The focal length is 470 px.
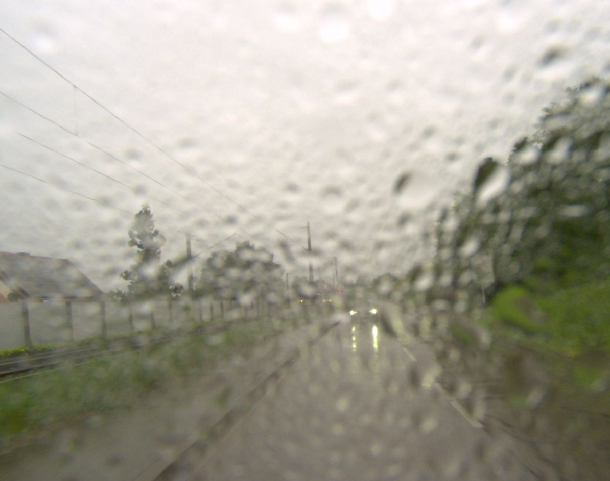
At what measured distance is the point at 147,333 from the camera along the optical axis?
85.7ft

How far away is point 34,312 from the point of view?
18.6 metres

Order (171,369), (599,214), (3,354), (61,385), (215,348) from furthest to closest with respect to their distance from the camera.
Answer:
(599,214), (3,354), (215,348), (171,369), (61,385)

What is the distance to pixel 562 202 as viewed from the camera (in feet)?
87.3

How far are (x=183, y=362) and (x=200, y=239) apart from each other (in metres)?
29.4

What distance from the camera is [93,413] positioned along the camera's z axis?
6550mm

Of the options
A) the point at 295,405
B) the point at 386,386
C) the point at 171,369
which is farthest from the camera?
the point at 171,369

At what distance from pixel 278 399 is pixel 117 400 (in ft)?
8.25

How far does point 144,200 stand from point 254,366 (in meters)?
42.8

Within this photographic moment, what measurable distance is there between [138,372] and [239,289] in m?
41.1

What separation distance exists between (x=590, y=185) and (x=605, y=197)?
3.12ft

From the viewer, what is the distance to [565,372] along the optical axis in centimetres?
880

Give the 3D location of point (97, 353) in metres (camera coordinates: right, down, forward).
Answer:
(-8.01, 4.50, 18.61)

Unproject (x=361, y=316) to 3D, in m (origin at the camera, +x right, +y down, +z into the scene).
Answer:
(4.05, 5.36, 31.78)

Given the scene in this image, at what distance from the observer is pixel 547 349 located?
10474 mm

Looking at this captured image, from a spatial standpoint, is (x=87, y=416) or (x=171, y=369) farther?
(x=171, y=369)

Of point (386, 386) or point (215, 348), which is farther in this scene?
point (215, 348)

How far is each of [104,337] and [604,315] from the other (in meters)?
20.8

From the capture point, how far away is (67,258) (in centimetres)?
5060

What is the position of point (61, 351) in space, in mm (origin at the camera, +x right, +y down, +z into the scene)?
(-9652, 4526, 19213)

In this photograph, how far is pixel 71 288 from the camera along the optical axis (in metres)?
45.2

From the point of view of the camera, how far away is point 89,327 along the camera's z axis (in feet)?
71.3

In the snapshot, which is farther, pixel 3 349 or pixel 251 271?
pixel 251 271
